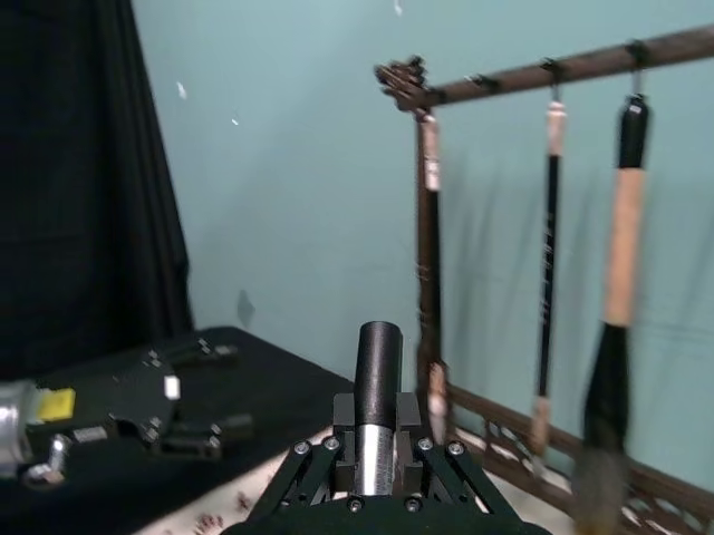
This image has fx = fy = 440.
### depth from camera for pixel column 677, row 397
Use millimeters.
329 mm.

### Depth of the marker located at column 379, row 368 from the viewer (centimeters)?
17.0 cm or so.

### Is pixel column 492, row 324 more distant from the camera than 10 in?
yes

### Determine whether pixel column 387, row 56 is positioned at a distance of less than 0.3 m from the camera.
no

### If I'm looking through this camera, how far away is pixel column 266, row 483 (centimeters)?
About 41.8 cm.

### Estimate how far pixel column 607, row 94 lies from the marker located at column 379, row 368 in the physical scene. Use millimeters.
Roughly 290 mm in a straight line.

